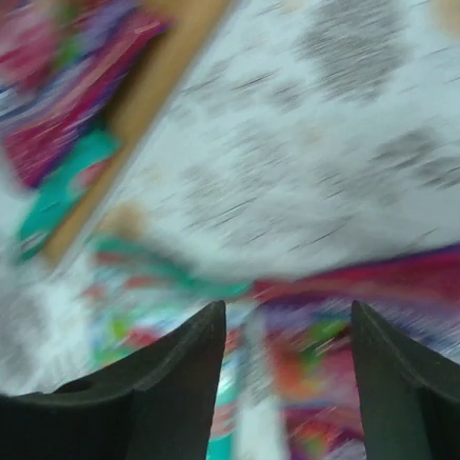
Q: Left or right of the gripper: the top magenta bag located at (39,63)?
A: Left.
Q: Can you tell how far the top magenta bag located at (39,63) is from the camera in mm?
A: 239 mm.
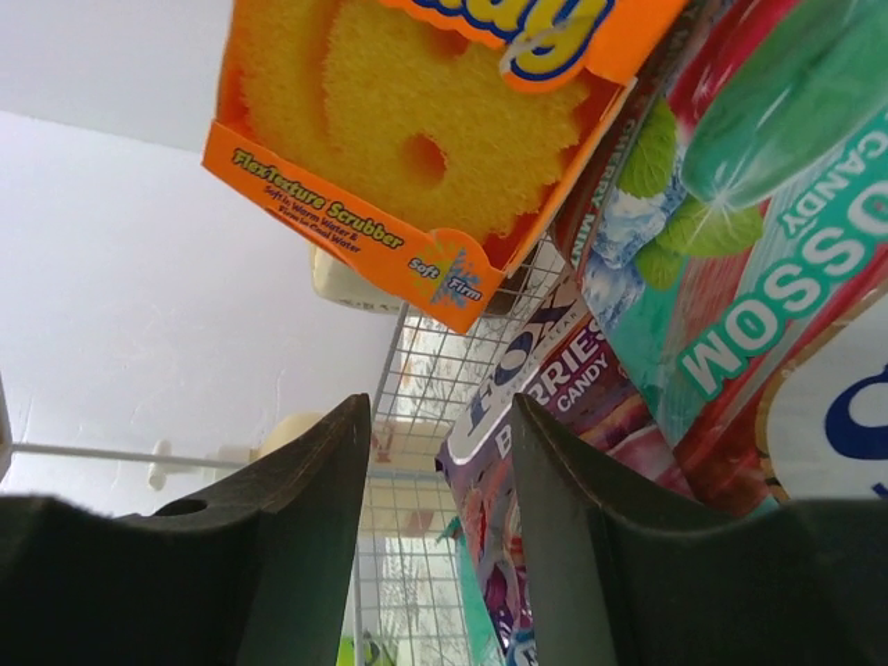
Q: Left or right of the gripper: the yellow sponge located at (398,110)?
A: Left.
Q: Can you tell how far the yellow sponge located at (398,110) is from the camera in mm?
A: 147 mm.
